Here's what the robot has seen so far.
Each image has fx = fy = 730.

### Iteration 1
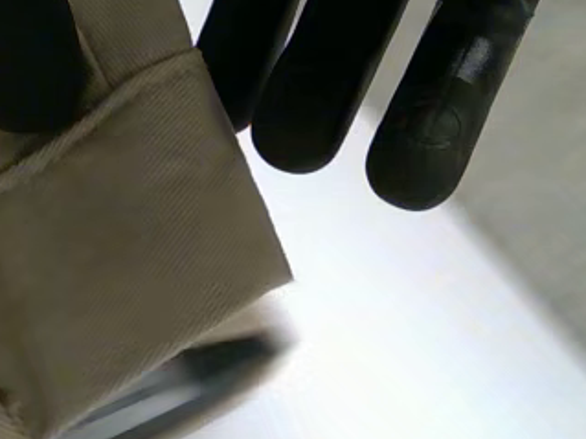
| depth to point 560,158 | 61.5 cm |

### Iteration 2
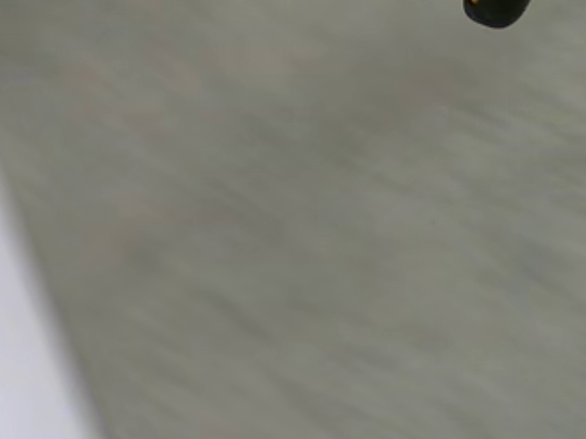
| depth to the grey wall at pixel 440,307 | 59.4 cm |

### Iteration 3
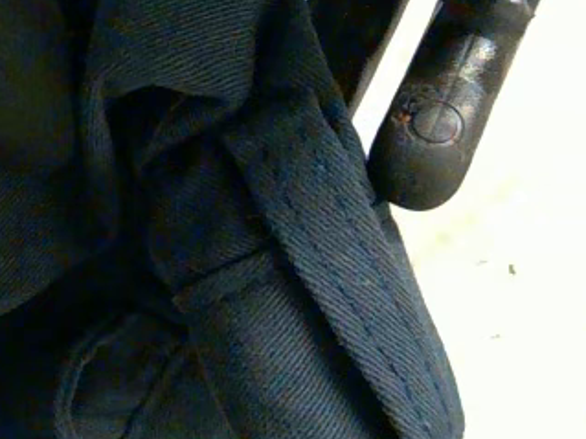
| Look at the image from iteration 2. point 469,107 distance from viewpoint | 62.9 cm |
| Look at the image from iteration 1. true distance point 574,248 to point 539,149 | 8.6 cm |
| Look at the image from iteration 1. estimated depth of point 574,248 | 62.6 cm |
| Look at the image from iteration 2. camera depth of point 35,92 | 71.4 cm |
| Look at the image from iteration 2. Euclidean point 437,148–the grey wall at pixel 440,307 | 13.3 cm |
